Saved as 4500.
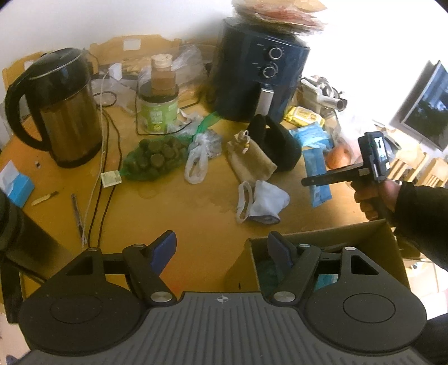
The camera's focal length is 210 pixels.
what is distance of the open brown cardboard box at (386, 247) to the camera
25.2 centimeters
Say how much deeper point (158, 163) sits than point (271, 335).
36.3 centimeters
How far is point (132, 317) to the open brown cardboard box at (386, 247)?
36.6 centimeters
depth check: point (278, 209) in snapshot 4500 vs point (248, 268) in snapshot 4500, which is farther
point (278, 209) in snapshot 4500
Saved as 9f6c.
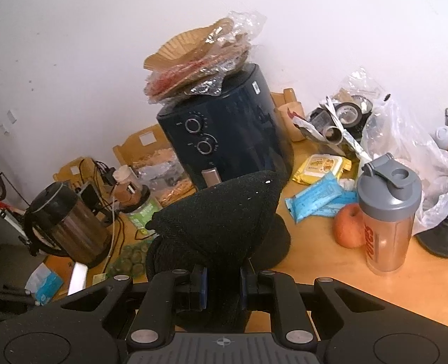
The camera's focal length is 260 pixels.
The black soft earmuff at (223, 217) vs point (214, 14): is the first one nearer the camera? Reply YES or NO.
YES
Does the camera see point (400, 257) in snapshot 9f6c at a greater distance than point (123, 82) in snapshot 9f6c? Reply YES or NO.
NO
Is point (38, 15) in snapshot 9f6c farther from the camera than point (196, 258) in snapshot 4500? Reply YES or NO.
YES
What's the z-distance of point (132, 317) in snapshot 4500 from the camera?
4.7 centimeters
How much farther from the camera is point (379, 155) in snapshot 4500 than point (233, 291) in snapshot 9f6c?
15.2 centimeters
